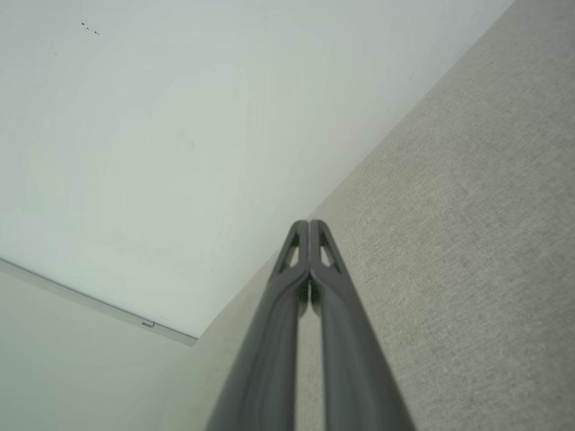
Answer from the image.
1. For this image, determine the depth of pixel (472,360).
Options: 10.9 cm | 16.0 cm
16.0 cm
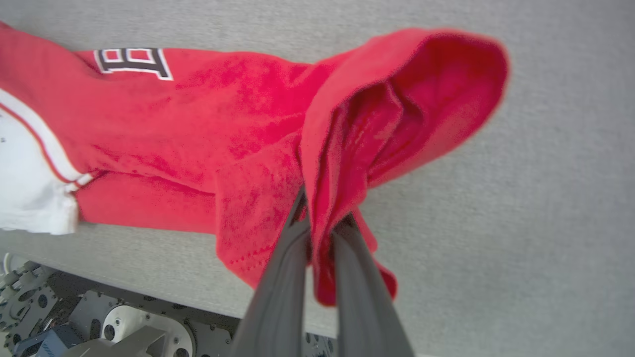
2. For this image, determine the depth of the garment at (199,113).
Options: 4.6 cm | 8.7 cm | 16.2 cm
16.2 cm
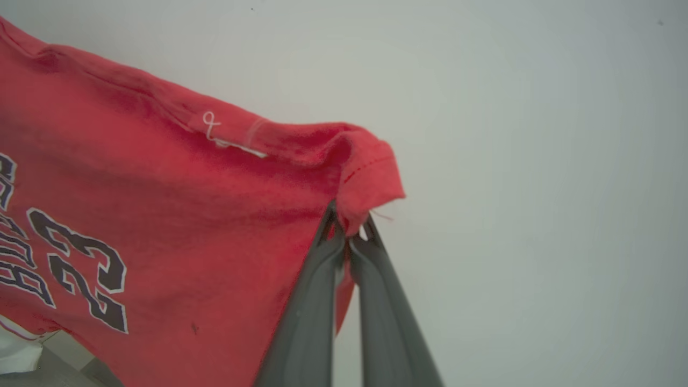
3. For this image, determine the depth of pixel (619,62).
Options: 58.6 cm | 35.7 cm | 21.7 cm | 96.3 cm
21.7 cm
